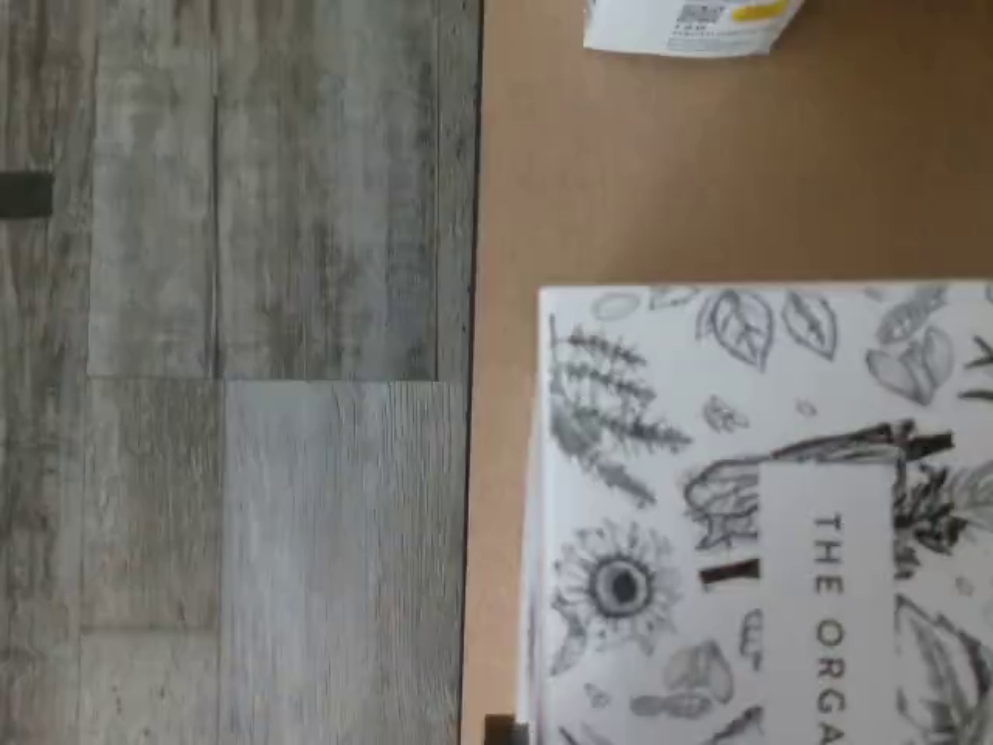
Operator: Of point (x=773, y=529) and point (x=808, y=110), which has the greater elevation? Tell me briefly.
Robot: Of point (x=773, y=529) and point (x=808, y=110), point (x=773, y=529) is higher.
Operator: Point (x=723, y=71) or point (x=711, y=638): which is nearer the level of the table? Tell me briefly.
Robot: Of point (x=723, y=71) and point (x=711, y=638), point (x=723, y=71) is lower.
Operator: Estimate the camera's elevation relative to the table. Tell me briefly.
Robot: The camera is 11 inches above the table.
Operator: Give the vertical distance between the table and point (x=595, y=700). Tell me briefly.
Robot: Point (x=595, y=700) is 7 inches above the table.
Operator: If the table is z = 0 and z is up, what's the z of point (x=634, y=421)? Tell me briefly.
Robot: Measured up from the table, point (x=634, y=421) is at 7 inches.
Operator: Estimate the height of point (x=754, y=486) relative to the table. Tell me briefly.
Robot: Point (x=754, y=486) is 7 inches above the table.
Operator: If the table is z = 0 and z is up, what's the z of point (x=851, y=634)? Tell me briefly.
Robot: Measured up from the table, point (x=851, y=634) is at 7 inches.
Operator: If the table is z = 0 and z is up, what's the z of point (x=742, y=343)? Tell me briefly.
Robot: Relative to the table, the height of point (x=742, y=343) is 7 inches.
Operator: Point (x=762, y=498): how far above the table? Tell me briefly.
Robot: Relative to the table, the height of point (x=762, y=498) is 7 inches.
